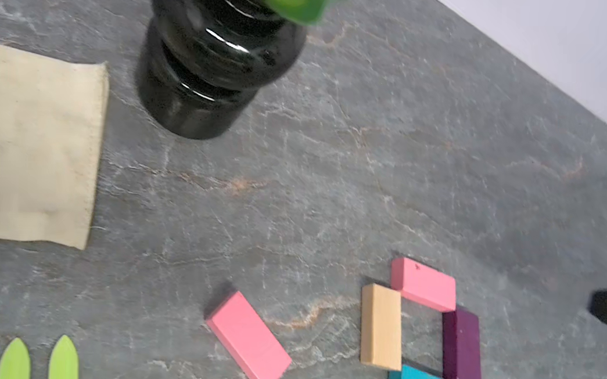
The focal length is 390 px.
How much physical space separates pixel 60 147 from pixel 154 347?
14.1 centimetres

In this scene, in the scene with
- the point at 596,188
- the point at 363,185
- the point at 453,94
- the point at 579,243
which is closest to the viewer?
the point at 363,185

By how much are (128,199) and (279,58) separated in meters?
0.134

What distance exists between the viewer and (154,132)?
0.285 meters

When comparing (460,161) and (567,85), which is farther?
(567,85)

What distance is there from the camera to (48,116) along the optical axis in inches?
9.37

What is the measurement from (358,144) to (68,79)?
0.871ft

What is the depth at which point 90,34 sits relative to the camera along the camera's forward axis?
0.920 feet

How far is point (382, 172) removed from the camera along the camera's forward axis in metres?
0.413

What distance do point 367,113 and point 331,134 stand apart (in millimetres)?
59

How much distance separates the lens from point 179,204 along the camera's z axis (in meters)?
0.278

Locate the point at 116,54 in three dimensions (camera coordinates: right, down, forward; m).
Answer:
(-0.146, -0.099, 0.288)

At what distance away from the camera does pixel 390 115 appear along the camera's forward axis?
449 mm

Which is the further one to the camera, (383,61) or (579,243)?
(579,243)

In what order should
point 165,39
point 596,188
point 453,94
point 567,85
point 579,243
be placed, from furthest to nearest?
point 567,85 > point 596,188 > point 579,243 > point 453,94 > point 165,39

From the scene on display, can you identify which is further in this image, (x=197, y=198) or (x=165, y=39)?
(x=197, y=198)

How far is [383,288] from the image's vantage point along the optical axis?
0.344 m

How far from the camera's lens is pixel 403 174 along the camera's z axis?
430 millimetres

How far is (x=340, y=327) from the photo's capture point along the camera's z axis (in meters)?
0.324

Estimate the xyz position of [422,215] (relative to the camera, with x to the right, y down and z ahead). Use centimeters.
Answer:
(11.0, 2.5, 42.5)

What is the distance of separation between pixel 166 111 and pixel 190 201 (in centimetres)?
6.5

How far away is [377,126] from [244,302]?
0.238 m

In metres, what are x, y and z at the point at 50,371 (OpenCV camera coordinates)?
(-0.144, 0.098, 0.192)
